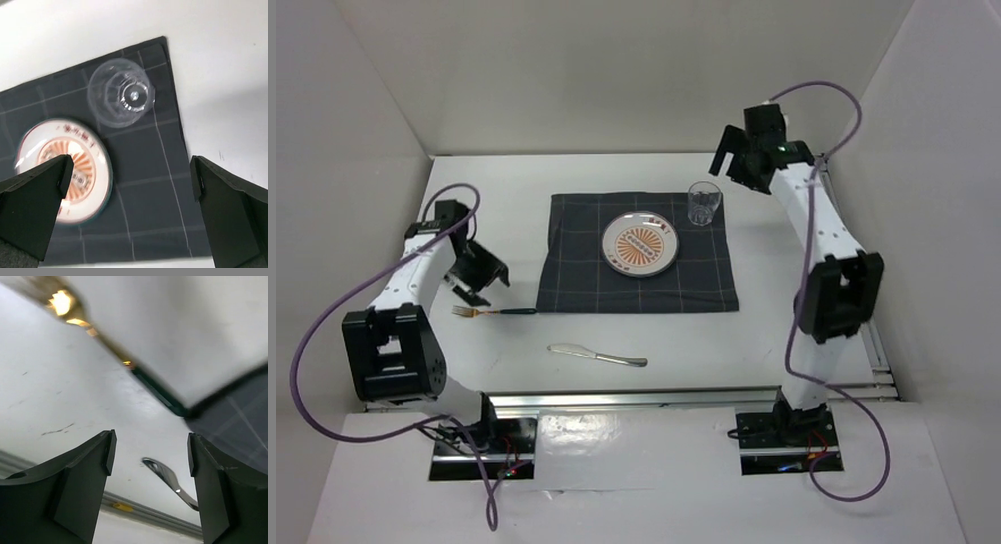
> Estimate the distance from the fingertips to the fork seen at 109,343. (in centimeters) Format: JSON
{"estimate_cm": 9.1}
